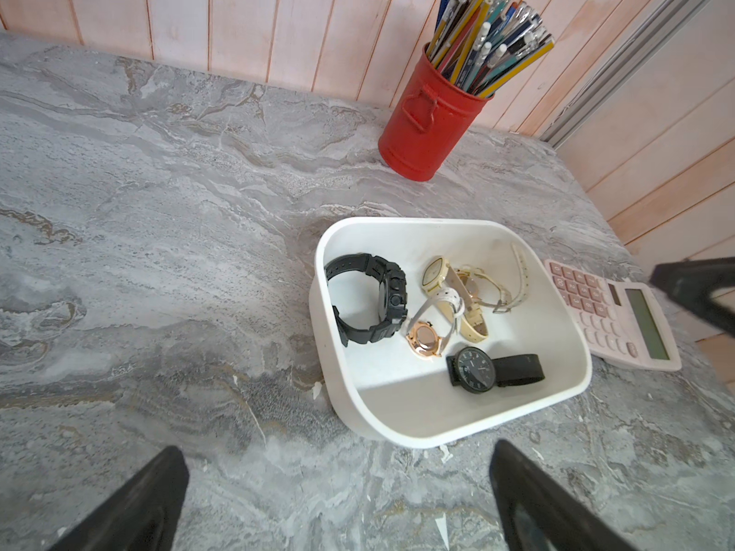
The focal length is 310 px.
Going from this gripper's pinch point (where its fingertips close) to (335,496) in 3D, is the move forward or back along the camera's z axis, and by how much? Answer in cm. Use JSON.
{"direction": "forward", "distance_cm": 11.2}

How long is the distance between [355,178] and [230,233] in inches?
6.65

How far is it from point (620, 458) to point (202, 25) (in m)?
0.64

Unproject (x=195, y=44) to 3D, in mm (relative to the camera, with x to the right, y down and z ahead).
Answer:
(-211, -265, 364)

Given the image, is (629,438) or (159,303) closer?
(159,303)

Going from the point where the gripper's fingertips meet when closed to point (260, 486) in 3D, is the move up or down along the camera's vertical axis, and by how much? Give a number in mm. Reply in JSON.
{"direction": "down", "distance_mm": 75}

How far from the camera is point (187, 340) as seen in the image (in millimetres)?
212

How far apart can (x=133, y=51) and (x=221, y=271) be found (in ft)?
1.01

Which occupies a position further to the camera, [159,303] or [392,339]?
[392,339]

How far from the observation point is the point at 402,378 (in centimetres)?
26.8

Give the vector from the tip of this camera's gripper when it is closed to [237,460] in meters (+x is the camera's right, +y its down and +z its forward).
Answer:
(-0.075, 0.060, 0.097)

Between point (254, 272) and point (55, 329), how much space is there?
5.31 inches

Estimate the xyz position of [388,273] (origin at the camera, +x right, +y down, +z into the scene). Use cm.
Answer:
(1.6, -0.1, 25.5)

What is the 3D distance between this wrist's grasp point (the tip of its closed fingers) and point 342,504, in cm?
14.6

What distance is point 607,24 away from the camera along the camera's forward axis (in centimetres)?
55.1

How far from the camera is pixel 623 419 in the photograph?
1.200 ft

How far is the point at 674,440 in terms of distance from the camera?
386 millimetres

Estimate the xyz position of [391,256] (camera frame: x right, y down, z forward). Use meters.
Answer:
(0.022, -0.017, 0.306)

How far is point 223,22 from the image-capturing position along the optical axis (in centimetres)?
35.9

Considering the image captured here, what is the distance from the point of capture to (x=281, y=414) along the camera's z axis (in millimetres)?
216

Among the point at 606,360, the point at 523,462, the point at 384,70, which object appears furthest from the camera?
the point at 384,70

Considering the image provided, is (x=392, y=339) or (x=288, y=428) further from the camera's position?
(x=392, y=339)

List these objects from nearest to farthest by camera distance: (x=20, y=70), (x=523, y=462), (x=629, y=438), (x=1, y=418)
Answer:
1. (x=523, y=462)
2. (x=1, y=418)
3. (x=20, y=70)
4. (x=629, y=438)

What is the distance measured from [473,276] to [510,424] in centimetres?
13.7

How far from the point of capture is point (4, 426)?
15.0cm

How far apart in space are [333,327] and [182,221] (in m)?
0.17

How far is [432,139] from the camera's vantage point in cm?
37.2
